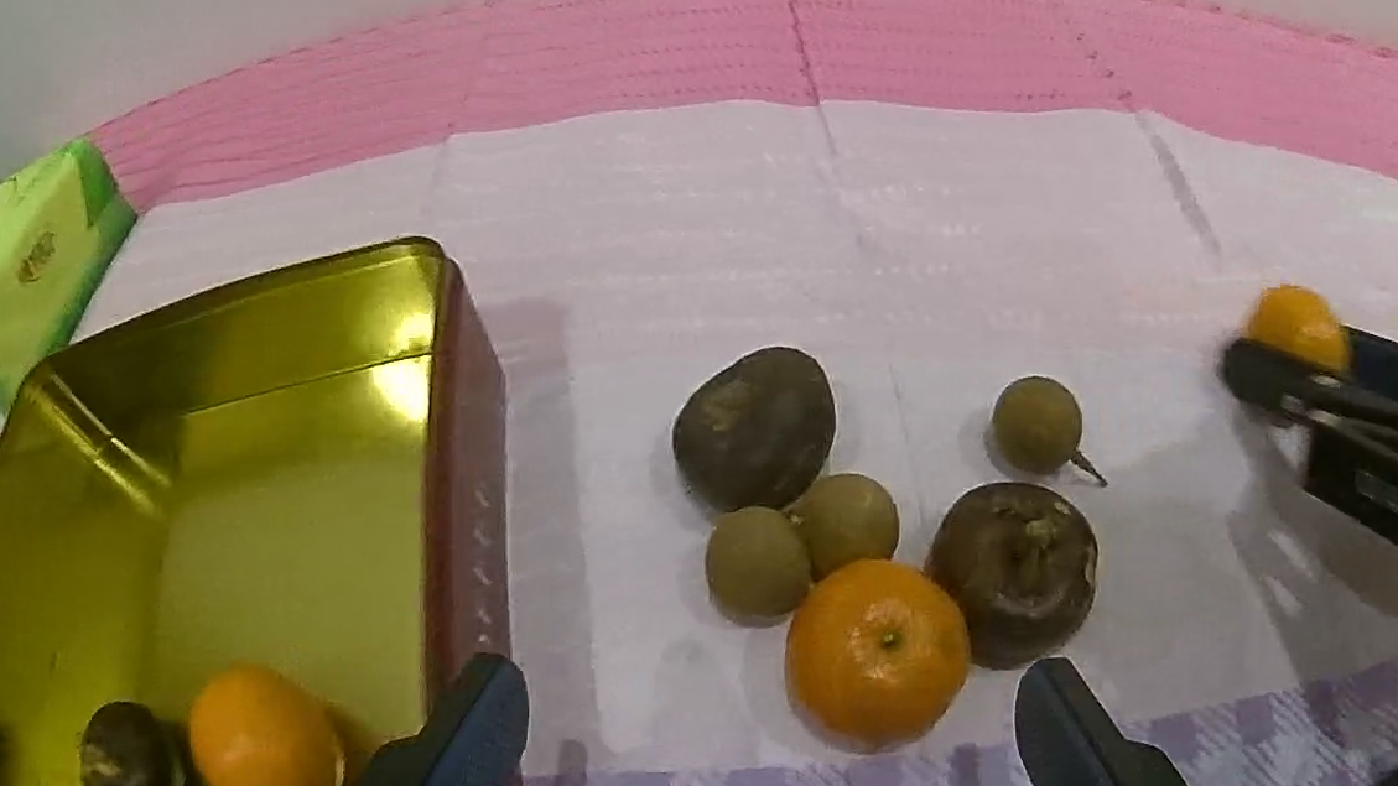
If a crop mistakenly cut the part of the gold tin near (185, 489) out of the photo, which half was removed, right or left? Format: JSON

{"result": "left"}

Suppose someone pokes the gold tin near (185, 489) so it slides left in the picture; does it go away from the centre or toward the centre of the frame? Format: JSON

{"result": "away from the centre"}

